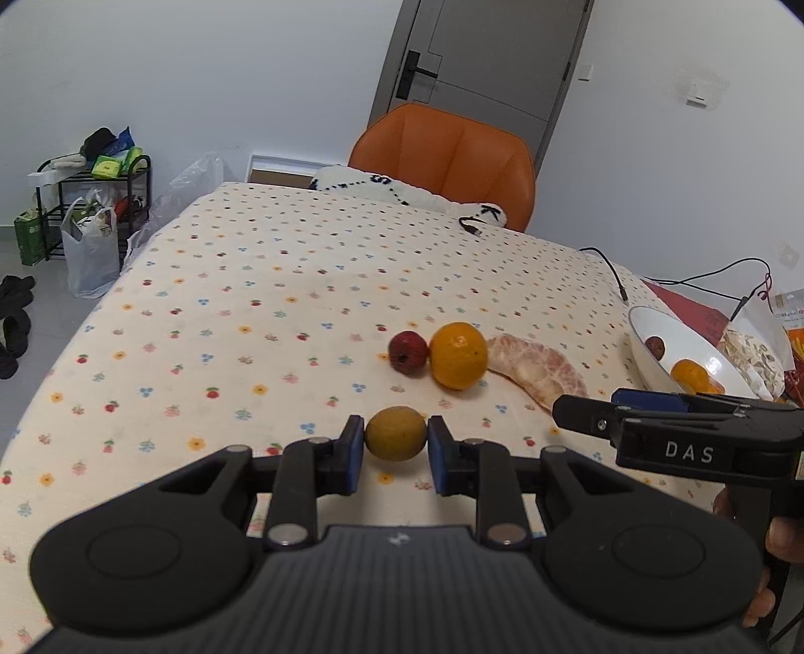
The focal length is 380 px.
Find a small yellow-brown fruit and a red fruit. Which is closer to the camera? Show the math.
Small yellow-brown fruit: pixel (395, 433), depth: about 14.8 cm
Red fruit: pixel (406, 352), depth: about 22.0 cm
Depths: 14.8 < 22.0
Answer: small yellow-brown fruit
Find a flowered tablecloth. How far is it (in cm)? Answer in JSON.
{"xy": [261, 302], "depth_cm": 24.9}
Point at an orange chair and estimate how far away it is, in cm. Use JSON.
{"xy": [447, 155], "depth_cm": 90.6}
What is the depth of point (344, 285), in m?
0.29
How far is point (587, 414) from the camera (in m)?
0.17
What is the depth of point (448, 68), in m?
1.34
